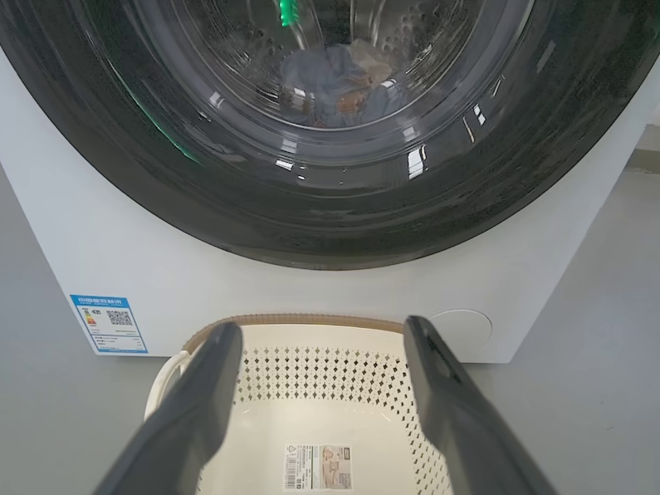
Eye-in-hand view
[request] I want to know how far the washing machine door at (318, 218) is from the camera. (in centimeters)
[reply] 36.2 cm
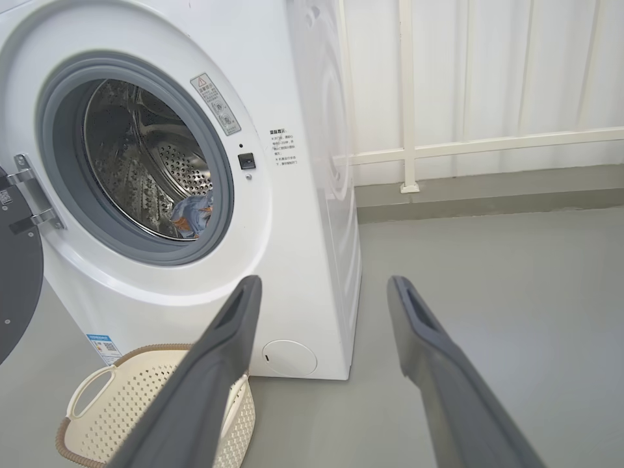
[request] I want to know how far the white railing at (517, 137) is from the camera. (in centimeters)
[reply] 106.5 cm
